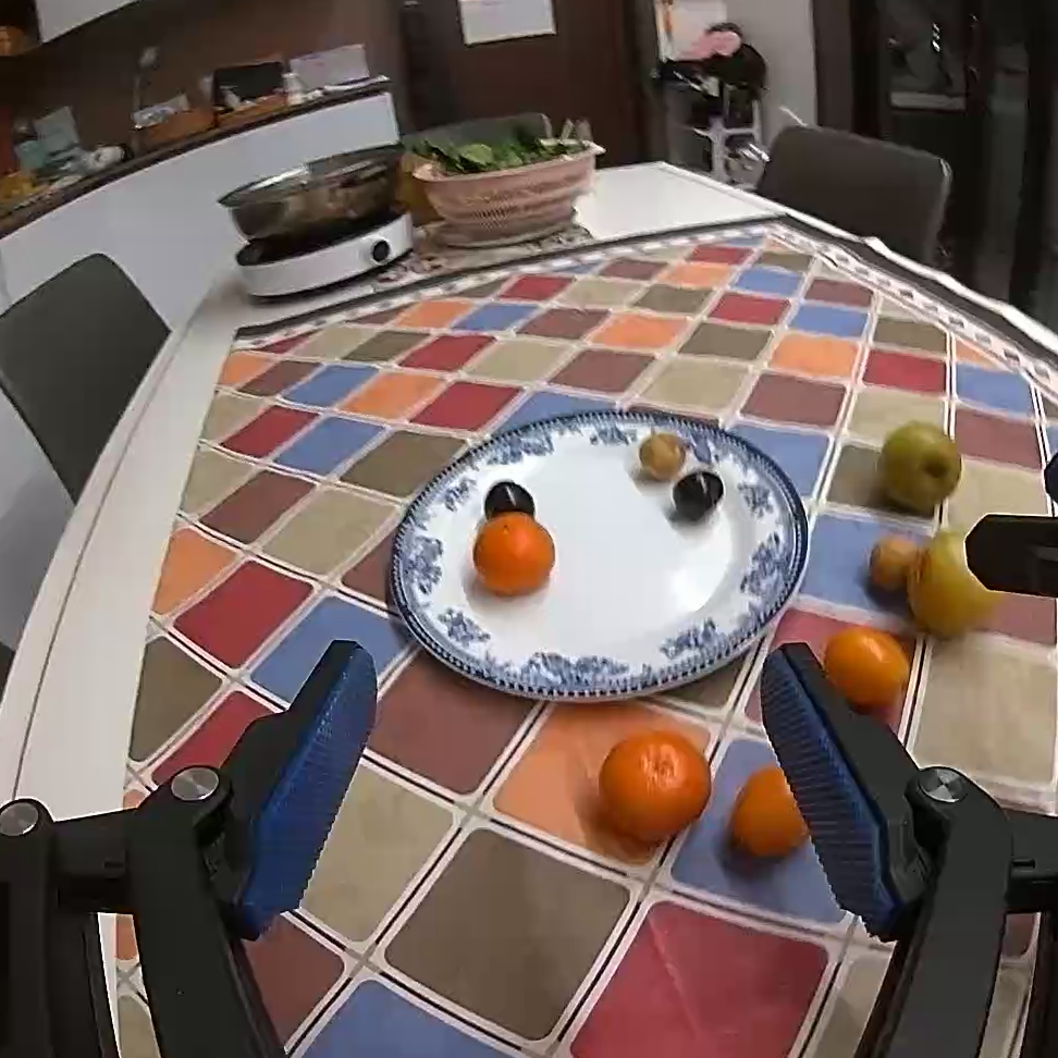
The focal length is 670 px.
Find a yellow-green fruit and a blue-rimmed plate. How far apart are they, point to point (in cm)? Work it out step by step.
Yellow-green fruit: pixel (947, 602), depth ~ 25.4 cm
Blue-rimmed plate: pixel (651, 602), depth ~ 31.8 cm
Offset in the image plane ~ 12.5 cm
Depth offset = 31.8 - 25.4 = 6.4 cm
Distance = sqrt(offset in the image plane**2 + depth offset**2) = sqrt(12.5**2 + 6.4**2) = 14.0 cm
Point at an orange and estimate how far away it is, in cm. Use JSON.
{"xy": [651, 778], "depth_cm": 21.2}
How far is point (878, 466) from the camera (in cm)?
38.4
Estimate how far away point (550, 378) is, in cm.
51.8
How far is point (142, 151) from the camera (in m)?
1.601
